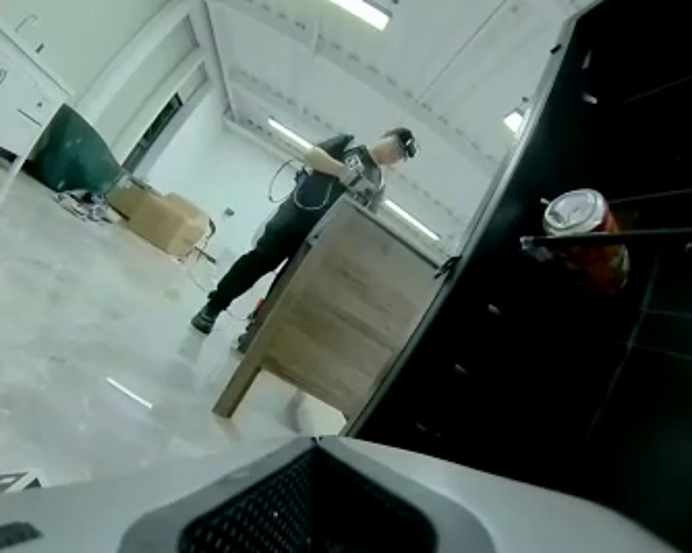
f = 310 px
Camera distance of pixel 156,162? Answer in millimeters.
4253 mm

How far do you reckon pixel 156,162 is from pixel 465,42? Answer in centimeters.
446.6 cm

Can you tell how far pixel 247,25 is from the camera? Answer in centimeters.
323.7 cm

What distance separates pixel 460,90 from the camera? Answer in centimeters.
276.7 cm

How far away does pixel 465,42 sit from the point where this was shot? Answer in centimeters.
223.9 cm

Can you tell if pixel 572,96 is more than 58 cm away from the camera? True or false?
False

